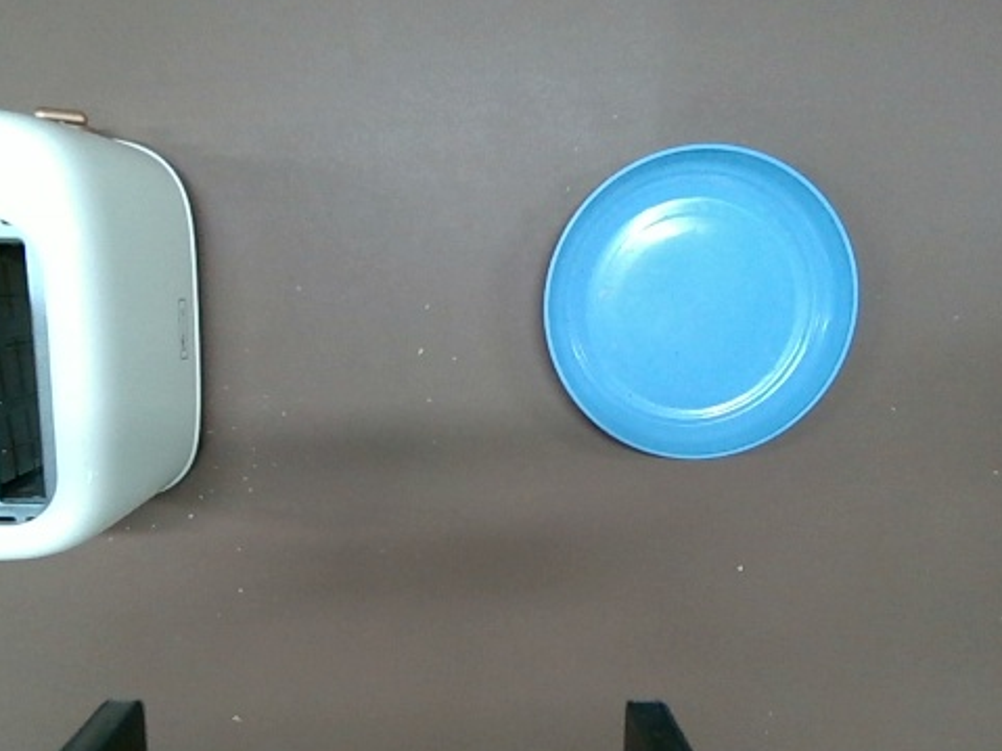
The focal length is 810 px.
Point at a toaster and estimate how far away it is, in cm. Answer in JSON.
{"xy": [59, 233], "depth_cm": 38.0}
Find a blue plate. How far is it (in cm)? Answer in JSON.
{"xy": [699, 287], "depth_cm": 52.8}
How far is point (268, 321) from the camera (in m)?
0.545
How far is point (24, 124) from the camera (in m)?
0.377
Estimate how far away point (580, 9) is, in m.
0.507
